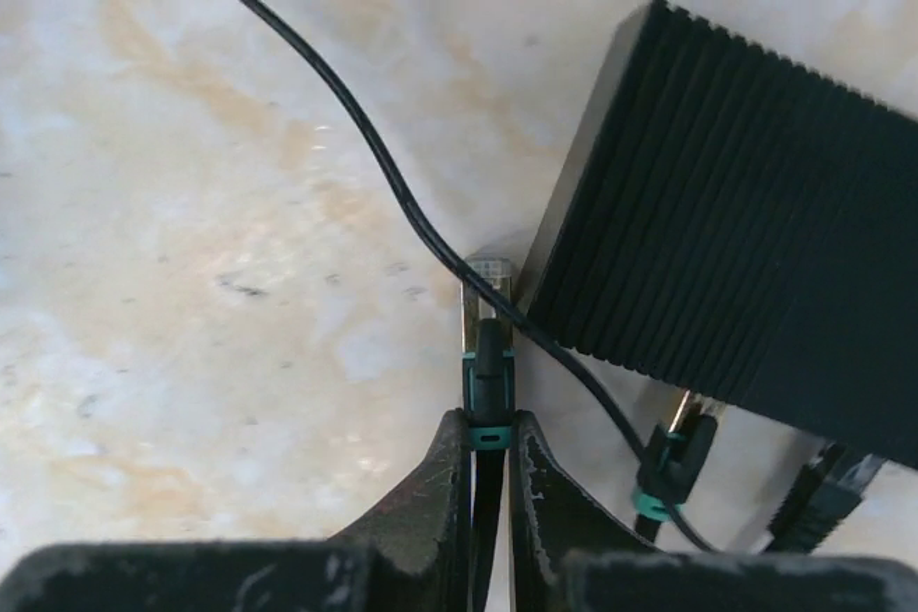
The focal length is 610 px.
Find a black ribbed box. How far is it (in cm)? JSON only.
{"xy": [829, 266], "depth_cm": 12.0}
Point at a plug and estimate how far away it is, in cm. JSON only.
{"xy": [489, 366], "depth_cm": 13.2}
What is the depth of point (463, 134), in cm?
13.5
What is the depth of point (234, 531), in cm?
16.1
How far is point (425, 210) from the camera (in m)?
0.139
